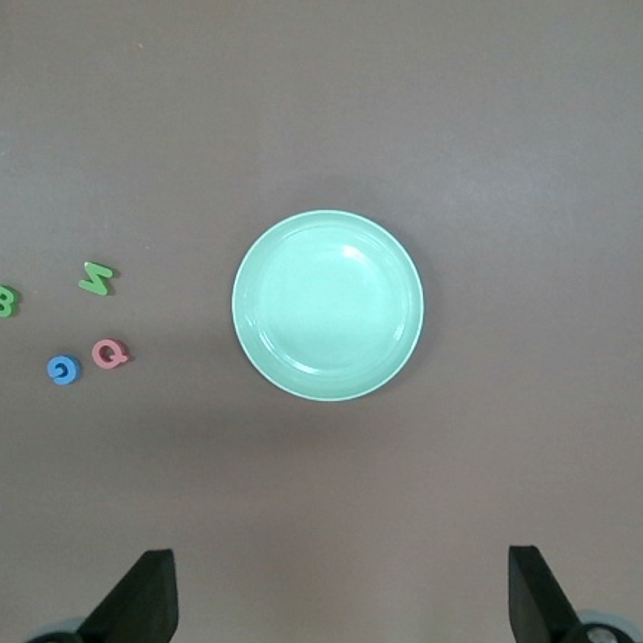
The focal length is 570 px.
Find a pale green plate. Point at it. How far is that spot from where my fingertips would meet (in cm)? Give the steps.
Where the fingertips would meet: pixel (342, 557), depth: about 16.4 cm
Pale green plate: pixel (328, 306), depth: about 60.6 cm
Forward = object depth - fingertip depth = 60.6 - 16.4 = 44.2 cm
Right of the fingertips: about -4.3 cm
Down from the fingertips: about -10.8 cm
Straight-line distance = sqrt(forward^2 + right^2 + down^2) = sqrt(44.2^2 + (-4.3)^2 + (-10.8)^2) = 45.7 cm
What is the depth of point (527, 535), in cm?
64.9
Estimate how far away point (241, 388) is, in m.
0.625
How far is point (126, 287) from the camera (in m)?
0.608
